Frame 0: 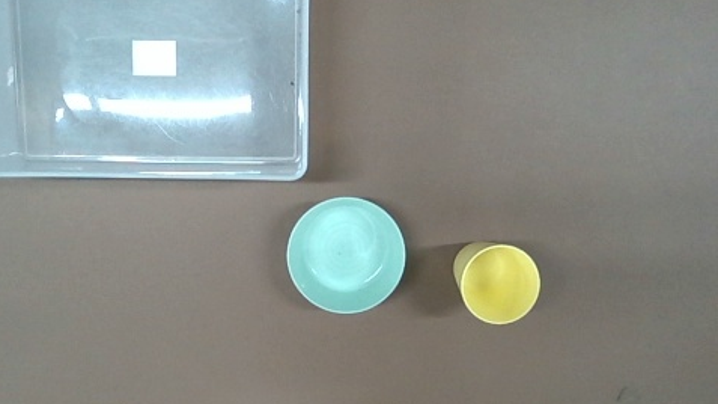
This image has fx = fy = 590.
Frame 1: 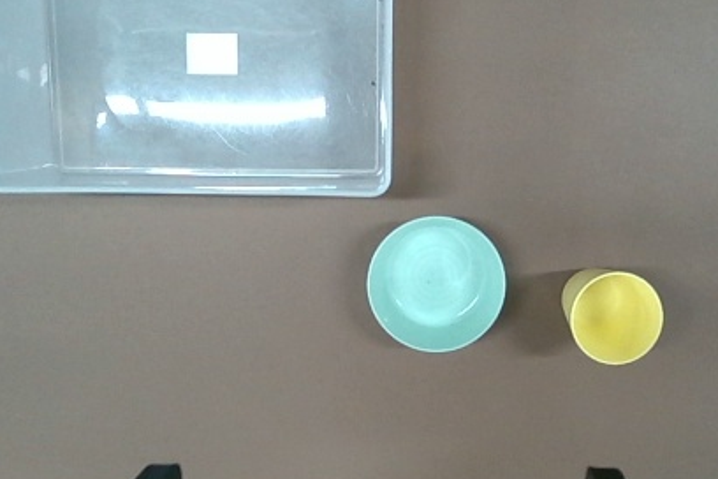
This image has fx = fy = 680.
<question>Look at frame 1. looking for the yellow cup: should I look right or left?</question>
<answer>right</answer>
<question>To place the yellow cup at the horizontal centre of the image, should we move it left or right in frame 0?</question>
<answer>left</answer>
